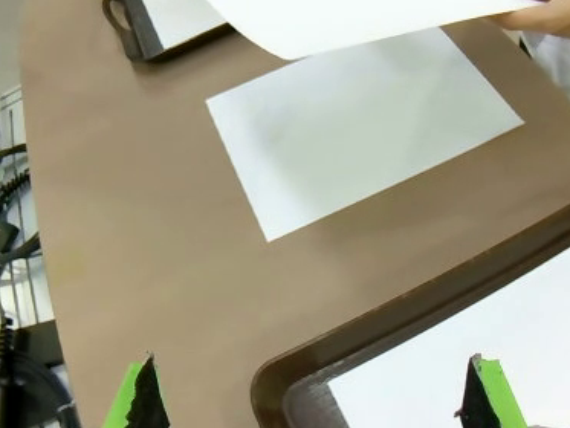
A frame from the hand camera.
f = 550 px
Point (11, 173) and point (228, 26): which is further from the camera?
point (11, 173)

Depth-wise, which is further back, point (448, 344) or point (191, 103)?
point (191, 103)

Point (46, 64) is less than 0.5 meters from camera, true?
nope

0.44 meters: is point (69, 214) farther than that from the camera?
yep

Tell me how far into the scene point (463, 265) sits, measured from the camera. I need it in m.
0.451 meters

